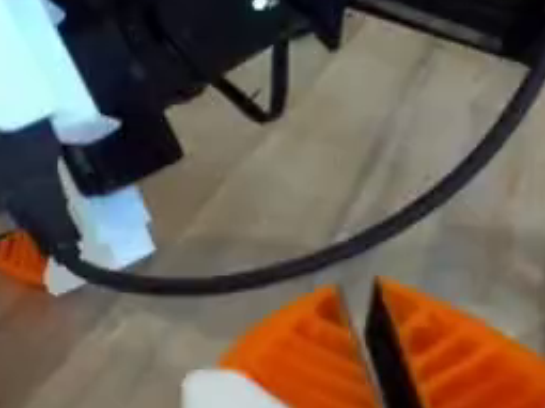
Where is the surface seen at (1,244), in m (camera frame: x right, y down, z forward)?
(-0.147, 0.021, 0.407)

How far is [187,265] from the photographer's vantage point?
465 mm

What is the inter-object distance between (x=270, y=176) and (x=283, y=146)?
0.175 feet

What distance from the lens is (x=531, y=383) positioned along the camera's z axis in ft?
0.457

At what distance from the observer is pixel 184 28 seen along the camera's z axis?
0.311 metres

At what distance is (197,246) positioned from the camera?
0.485m

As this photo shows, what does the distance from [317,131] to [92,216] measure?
0.343 metres

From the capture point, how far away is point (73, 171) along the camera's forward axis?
33.9cm

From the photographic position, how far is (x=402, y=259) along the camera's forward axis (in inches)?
20.99

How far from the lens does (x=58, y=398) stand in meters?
0.351

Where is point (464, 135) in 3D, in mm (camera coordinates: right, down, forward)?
(170, -60, 736)

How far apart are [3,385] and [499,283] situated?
0.336 m

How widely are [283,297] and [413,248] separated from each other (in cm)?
12.5

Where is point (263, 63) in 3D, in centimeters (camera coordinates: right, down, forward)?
(-1.0, -13.5, 77.0)

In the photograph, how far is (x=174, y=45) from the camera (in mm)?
315

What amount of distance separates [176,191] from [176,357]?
163mm

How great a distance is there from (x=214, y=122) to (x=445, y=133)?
0.725 feet

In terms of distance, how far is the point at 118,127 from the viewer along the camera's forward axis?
13.22 inches
